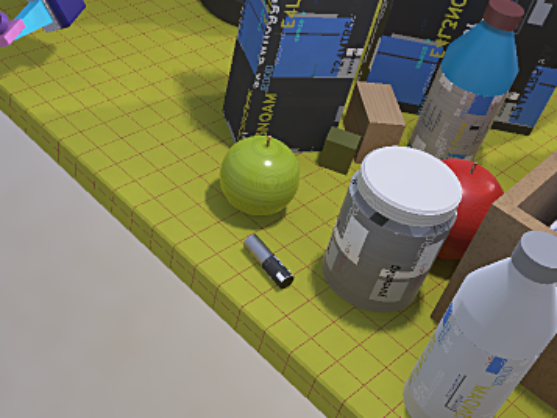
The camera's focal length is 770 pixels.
Q1. Is the camera more than 33 cm away from the box at column 300, row 39? Reply YES or NO.
A1. YES

Q2. How far from the camera would you say the block at column 339, row 150 is (cm)?
A2. Roughly 70.7 cm

Q3. the depth at the surface at column 473, row 256 (cm)?
A3. Roughly 55.9 cm

Q4. Tell me if the battery at column 269, row 261 is nearer to the camera than 37 cm. Reply YES or NO.
A4. NO

Q5. Please determine whether the surface at column 548, row 7 is closer to the camera than the surface at column 436, row 406. Reply YES or NO.
A5. NO

Q6. What is the depth value of the surface at column 286, row 139 (cm)?
A6. Roughly 71.6 cm

